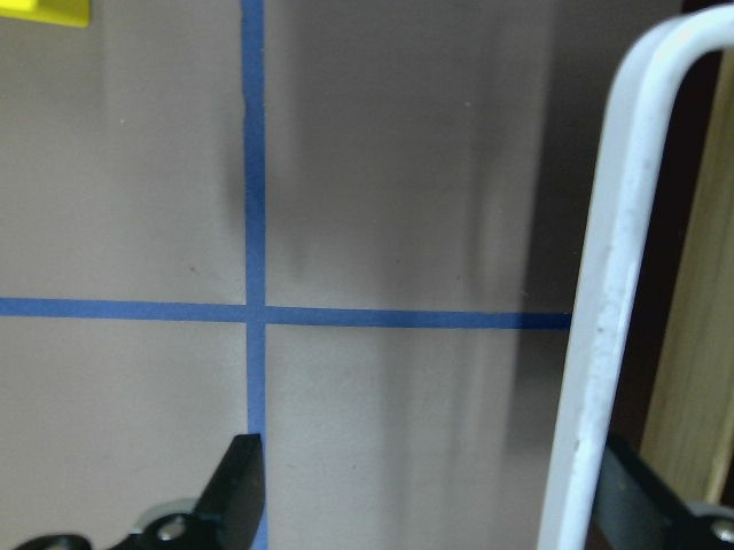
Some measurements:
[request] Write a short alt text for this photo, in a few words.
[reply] Gripper by a curved white bar, above crossed blue lines
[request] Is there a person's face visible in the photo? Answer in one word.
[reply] No
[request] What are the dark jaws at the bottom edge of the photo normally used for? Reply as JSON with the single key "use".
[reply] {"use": "gripping and holding objects"}
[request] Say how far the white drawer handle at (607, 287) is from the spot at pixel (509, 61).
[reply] around 6.5 inches
